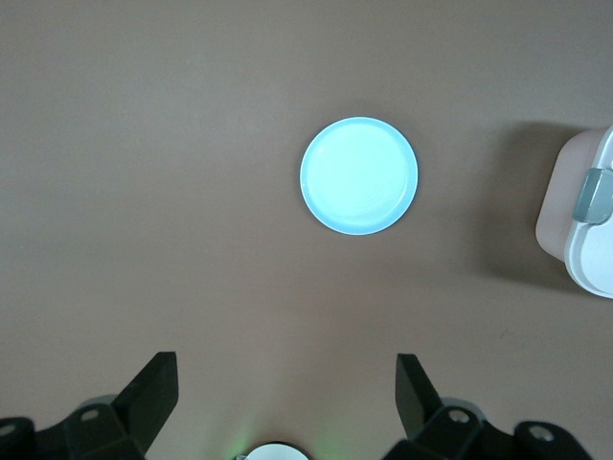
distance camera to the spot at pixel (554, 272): 60.9 cm
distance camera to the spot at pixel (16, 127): 63.5 cm
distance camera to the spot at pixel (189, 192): 63.4 cm
